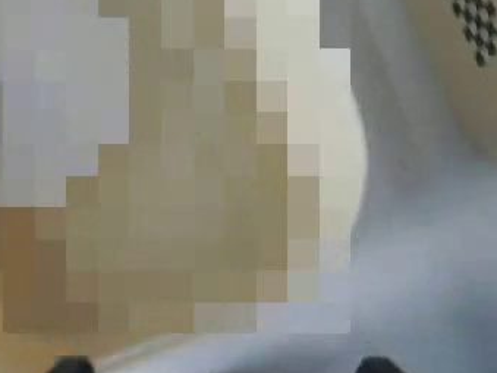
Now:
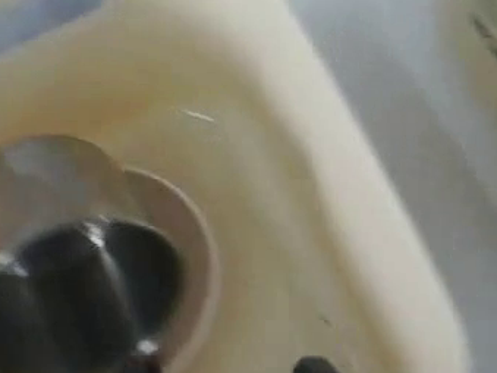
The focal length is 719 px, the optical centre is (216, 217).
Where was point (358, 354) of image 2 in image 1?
[245, 178]
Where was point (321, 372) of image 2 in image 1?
on the gripper
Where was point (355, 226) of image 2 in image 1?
[261, 45]
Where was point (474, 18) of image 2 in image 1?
out of view
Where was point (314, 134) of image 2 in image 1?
out of view
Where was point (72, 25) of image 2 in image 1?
out of view
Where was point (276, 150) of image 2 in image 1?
out of view
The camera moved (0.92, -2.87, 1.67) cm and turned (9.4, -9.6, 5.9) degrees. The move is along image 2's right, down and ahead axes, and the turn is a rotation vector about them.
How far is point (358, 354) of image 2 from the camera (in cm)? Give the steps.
Same point in image 1: (245, 178)
Lens distortion: small
Corrected for the turn = (245, 178) rotated by (-9.4, 9.6, -5.9) degrees = (370, 288)
Disparity in y = 288 - 354 = -66 px
Pixels from centre = 288 - 217 = 71 px
Depth = (focal length * move down - pixels from centre * move ahead) / disparity = (719 * (-2.87) - 71 * 1.67) / (-66) = (-2063.53 - 118.57) / (-66) = -2182.1 / (-66) = 33.1 cm
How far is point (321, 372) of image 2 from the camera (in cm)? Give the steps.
Same point in image 1: it moves with the camera, so can't triangulate
Depth by eye ≈ 11.0 cm
